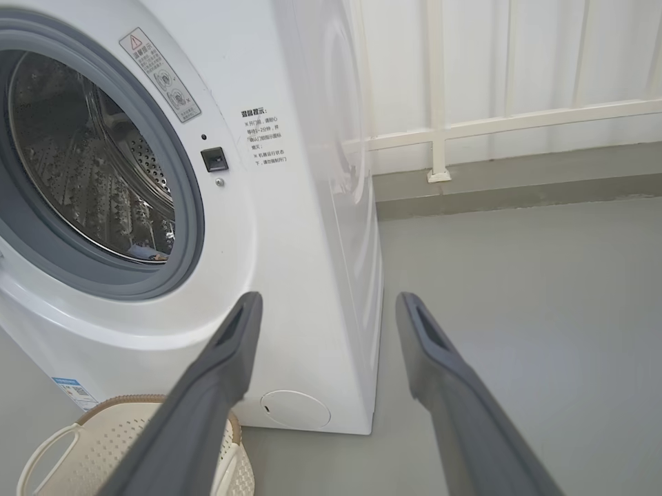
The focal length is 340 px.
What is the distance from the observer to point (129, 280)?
1.461 feet

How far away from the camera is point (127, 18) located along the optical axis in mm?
256

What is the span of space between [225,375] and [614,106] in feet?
4.140

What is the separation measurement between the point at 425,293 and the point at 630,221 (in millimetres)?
561

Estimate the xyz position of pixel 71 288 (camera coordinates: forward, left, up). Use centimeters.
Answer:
(46.1, 36.9, -5.9)

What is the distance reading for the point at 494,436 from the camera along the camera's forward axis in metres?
0.061

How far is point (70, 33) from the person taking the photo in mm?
269

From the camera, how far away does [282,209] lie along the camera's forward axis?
1.024 feet

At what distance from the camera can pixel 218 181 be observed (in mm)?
327

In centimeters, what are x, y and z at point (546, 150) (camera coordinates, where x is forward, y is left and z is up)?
(110.1, -69.8, 31.6)

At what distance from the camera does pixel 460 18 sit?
89.2 centimetres

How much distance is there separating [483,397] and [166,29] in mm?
303

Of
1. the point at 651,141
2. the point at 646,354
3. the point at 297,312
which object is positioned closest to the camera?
the point at 297,312

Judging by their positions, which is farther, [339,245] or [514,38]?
[514,38]

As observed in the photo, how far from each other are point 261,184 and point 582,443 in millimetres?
543

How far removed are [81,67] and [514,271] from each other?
83.7cm

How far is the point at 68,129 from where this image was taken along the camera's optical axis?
22.94 inches

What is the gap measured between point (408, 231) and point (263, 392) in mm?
673

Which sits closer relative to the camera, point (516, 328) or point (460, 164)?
point (516, 328)

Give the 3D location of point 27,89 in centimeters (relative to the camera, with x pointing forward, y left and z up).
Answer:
(42.4, 41.0, 21.5)

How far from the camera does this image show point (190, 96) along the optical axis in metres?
0.286

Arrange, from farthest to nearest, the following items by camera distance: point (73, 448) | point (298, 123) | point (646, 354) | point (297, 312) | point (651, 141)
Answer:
point (651, 141), point (646, 354), point (73, 448), point (297, 312), point (298, 123)
